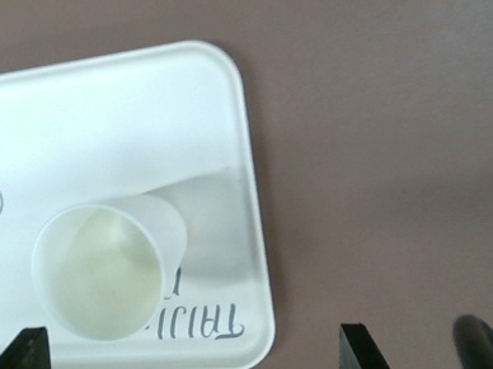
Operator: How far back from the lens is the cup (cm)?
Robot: 33.0 cm.
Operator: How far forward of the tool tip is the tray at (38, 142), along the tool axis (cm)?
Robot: 19.6 cm.
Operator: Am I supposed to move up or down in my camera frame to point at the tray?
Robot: Up.
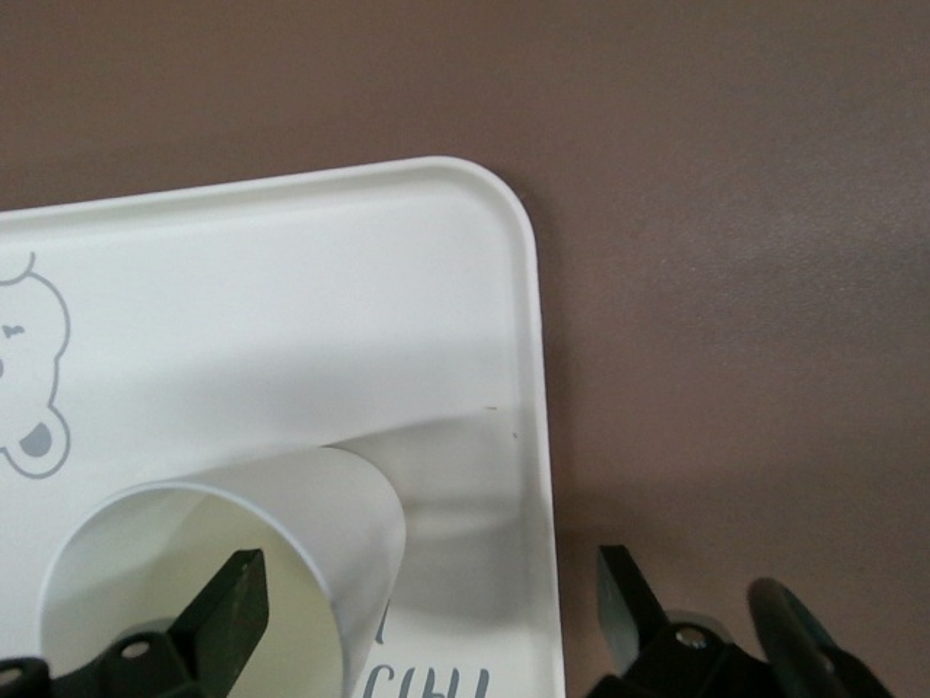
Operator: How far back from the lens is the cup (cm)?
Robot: 14.6 cm.
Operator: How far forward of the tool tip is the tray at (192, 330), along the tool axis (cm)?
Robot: 5.7 cm.
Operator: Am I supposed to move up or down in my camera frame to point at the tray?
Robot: Up.
